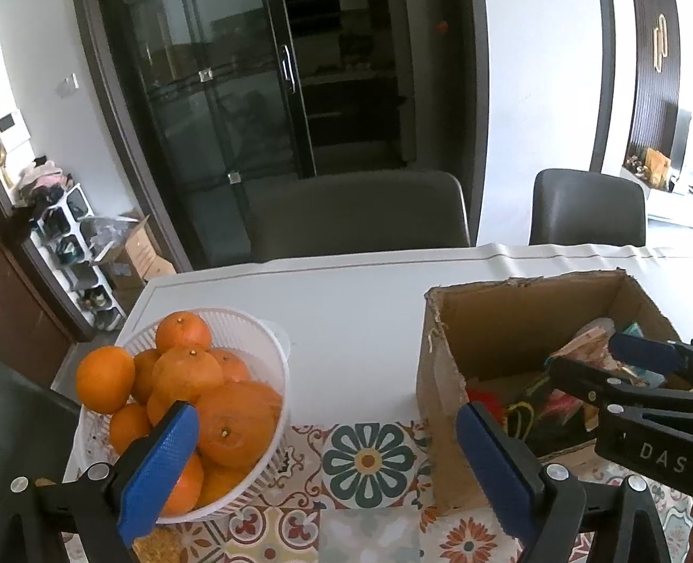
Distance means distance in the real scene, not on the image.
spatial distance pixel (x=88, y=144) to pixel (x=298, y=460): 1613 millimetres
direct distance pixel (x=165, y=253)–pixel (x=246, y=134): 745 millimetres
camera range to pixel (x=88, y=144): 1067 millimetres
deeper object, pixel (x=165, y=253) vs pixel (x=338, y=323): pixel (x=165, y=253)
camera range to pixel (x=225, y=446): 211 millimetres
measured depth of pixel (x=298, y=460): 296 millimetres
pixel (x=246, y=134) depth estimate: 1266 millimetres
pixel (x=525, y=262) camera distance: 497 millimetres
